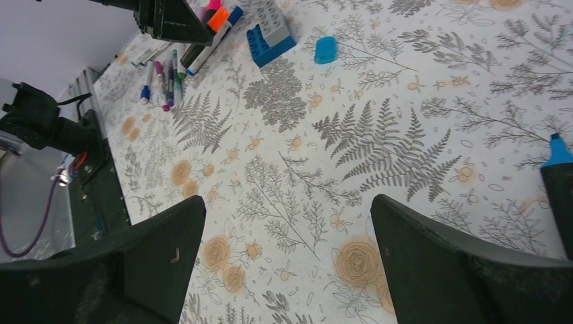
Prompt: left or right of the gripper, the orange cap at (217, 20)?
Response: left

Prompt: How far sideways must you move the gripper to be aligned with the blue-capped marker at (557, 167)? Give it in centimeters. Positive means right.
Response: 19.4

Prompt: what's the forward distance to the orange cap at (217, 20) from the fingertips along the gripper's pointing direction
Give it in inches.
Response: 15.5

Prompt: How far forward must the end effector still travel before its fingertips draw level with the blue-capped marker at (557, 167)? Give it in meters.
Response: 0.051

